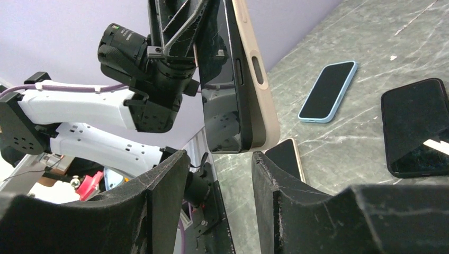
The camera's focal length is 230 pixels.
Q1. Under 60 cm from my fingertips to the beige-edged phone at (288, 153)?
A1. yep

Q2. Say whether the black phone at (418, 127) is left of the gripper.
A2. nope

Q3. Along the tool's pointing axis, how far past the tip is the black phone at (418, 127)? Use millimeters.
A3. 111 mm

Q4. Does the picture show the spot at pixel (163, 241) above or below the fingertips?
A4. below

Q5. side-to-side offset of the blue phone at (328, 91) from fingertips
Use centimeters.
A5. right 20.5 cm

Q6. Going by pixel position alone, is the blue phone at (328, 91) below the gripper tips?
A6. nope

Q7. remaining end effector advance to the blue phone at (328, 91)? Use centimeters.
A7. 26.7 cm

